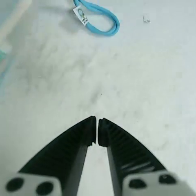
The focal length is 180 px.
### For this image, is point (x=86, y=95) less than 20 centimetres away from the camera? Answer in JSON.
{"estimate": false}

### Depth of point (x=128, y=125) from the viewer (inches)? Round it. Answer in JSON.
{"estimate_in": 11}

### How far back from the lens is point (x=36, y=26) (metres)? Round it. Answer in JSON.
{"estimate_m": 0.31}

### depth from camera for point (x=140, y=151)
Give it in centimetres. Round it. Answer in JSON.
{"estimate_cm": 10}

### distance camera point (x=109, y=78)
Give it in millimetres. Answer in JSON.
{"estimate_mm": 296}

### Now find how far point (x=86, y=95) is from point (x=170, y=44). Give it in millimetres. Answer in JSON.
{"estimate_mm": 167}

